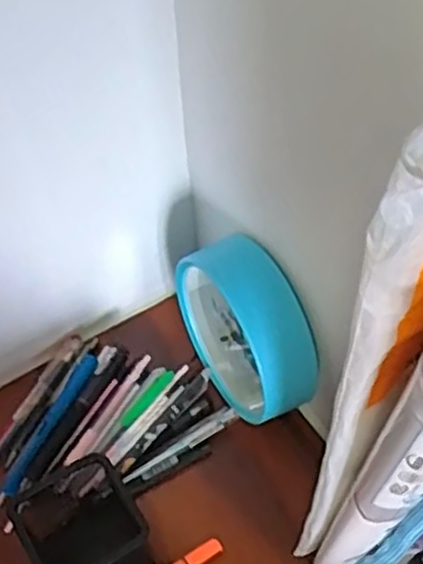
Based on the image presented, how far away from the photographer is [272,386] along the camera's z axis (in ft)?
1.96

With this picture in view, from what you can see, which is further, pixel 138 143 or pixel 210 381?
pixel 210 381

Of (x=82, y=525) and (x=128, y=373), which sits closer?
(x=82, y=525)

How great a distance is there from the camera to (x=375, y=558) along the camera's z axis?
0.49 m

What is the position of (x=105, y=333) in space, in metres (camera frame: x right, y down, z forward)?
(-0.102, 0.051, 0.719)

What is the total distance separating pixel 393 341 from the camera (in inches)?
12.40

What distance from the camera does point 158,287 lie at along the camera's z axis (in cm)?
71.8

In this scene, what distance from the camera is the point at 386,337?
12.26 inches

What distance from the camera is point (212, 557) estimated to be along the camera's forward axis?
0.57 m

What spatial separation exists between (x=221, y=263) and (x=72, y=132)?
15.0 centimetres

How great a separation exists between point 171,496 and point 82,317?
18.9 cm

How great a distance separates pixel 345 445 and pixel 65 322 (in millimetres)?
363

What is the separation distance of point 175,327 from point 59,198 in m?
0.19

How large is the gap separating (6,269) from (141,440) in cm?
18.1

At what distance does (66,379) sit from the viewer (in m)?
0.66

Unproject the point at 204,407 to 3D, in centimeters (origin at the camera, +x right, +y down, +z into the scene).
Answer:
(-0.6, 11.3, 65.7)

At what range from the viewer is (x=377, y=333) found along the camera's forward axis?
1.014 ft

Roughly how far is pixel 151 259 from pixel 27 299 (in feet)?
0.38

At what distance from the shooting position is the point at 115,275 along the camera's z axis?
0.68 meters

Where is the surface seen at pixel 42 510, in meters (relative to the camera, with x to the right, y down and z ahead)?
(-0.143, 0.192, 0.610)

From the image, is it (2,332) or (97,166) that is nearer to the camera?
(97,166)
